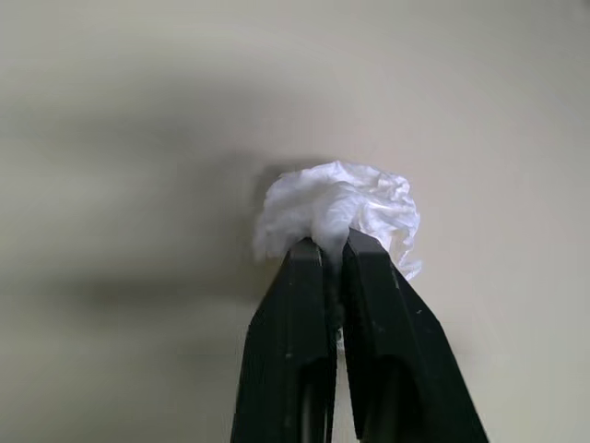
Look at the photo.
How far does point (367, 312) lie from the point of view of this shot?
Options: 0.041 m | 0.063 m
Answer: 0.063 m
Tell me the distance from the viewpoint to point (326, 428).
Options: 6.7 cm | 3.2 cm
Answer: 6.7 cm
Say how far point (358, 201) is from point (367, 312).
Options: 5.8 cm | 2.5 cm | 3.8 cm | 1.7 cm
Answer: 3.8 cm
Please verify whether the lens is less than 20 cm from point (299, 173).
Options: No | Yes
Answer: Yes
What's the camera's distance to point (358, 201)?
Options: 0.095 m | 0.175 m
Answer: 0.095 m
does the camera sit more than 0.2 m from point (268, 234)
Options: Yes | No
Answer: No
